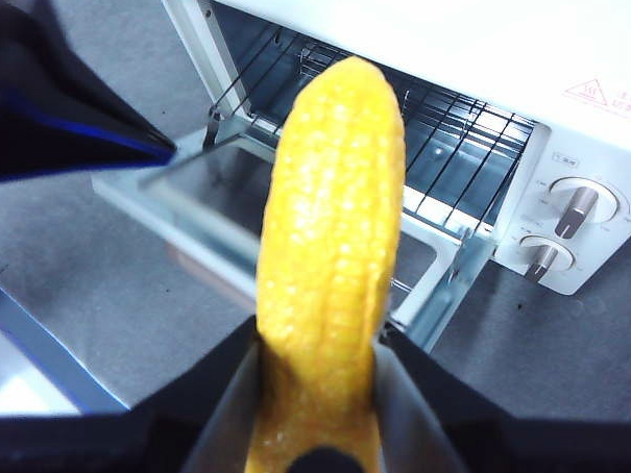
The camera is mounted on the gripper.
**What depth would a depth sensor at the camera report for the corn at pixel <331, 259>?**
That's 0.106 m.

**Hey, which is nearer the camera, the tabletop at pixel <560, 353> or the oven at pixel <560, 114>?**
Pretty sure it's the oven.

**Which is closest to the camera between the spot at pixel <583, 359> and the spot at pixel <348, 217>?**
It's the spot at pixel <348, 217>.

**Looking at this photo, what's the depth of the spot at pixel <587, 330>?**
Close to 0.384 m.

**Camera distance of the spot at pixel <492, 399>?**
Close to 0.371 m.

